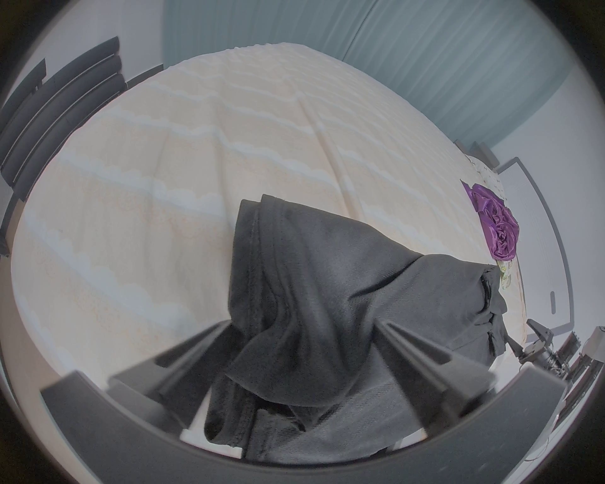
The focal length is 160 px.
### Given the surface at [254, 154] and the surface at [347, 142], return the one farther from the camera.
the surface at [347, 142]

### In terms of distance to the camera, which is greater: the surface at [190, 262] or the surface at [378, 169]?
the surface at [378, 169]

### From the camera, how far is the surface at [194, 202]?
approx. 3.9 inches

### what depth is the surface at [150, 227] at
approx. 3.3 inches

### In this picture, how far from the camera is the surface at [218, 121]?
approx. 5.2 inches

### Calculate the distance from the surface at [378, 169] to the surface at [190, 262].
approx. 9.0 inches

